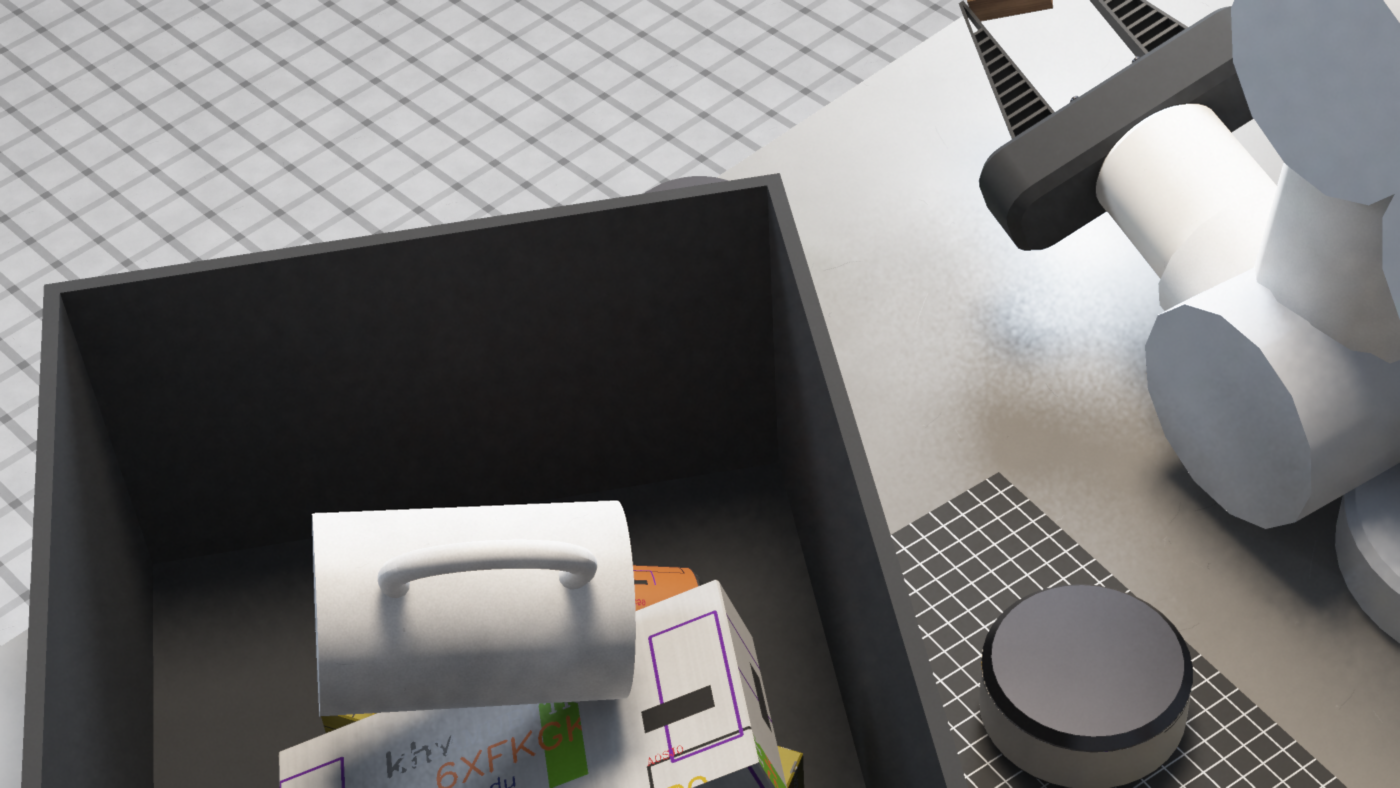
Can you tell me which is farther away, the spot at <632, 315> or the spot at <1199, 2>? the spot at <1199, 2>
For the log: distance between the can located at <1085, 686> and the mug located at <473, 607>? ~26.3 cm
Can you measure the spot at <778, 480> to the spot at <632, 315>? ~12.2 cm
